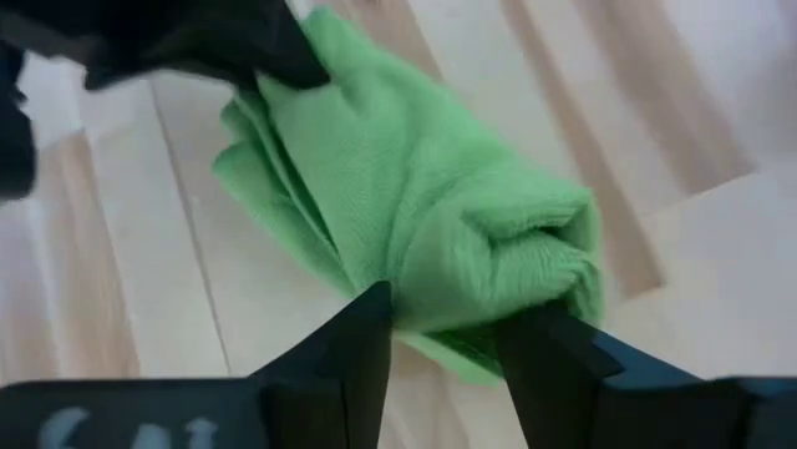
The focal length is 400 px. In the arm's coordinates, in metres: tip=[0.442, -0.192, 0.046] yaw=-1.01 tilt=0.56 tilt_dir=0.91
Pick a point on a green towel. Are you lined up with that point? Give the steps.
Green towel: at (394, 195)
Spot straight below the gripper: (455, 300)
Error right in the image ≈ -0.016 m
Error up in the image ≈ 0.033 m
Image right, in the arm's axes = (cos(yaw), sin(yaw)) = (cos(-1.01), sin(-1.01)) = (0.532, -0.847)
Image up, in the arm's axes = (-sin(yaw), cos(yaw)) = (0.847, 0.532)
Move = error right * image right + error up * image up = -0.016 * (0.532, -0.847) + 0.033 * (0.847, 0.532) = (0.019, 0.031) m
New position = tip + move = (0.442, -0.192) + (0.019, 0.031) = (0.461, -0.161) m
Distance to move = sqrt(0.019^2 + 0.031^2) = 0.036 m
Lined up (within 0.02 m)? 0.036 >= 0.02, so no
